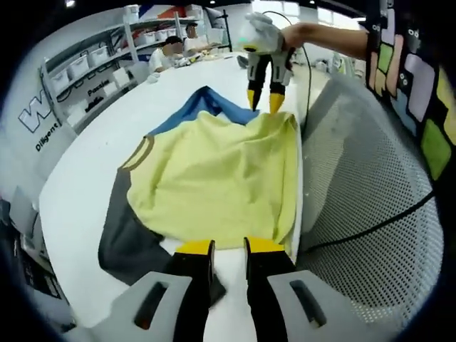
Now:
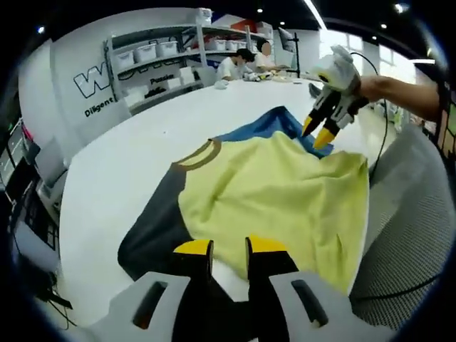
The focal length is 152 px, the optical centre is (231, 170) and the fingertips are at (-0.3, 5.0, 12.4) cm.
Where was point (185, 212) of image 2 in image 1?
[134, 206]
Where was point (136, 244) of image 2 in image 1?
[108, 248]
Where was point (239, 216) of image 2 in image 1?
[176, 197]
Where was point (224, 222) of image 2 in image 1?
[166, 205]
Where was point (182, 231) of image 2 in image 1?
[135, 222]
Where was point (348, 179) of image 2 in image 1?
[272, 137]
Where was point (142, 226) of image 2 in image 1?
[109, 231]
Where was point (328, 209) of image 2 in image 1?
[252, 170]
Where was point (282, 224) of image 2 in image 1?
[213, 194]
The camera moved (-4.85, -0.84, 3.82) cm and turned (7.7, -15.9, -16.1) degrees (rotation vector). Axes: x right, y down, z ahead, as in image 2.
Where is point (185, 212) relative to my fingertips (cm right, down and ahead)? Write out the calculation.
In image 1: (134, 206)
Lens distortion: too large to triangulate
Depth ~ 21.4 cm
Right of the camera ~ -6.9 cm
Down from the camera ~ 6.3 cm
Offset = (right, down, depth) - fingertips = (-6.9, 6.3, 21.4) - (-0.3, 5.0, 12.4) = (-6.6, 1.3, 9.0) cm
Is that point where the fingertips would close? no
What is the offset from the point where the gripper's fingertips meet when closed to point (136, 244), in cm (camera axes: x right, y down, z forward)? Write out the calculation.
In image 1: (108, 248)
Lens distortion: too large to triangulate
Depth ~ 16.8 cm
Right of the camera ~ -13.7 cm
Down from the camera ~ 10.7 cm
Offset = (right, down, depth) - fingertips = (-13.7, 10.7, 16.8) - (-0.3, 5.0, 12.4) = (-13.4, 5.7, 4.4) cm
Is that point where the fingertips would close? no
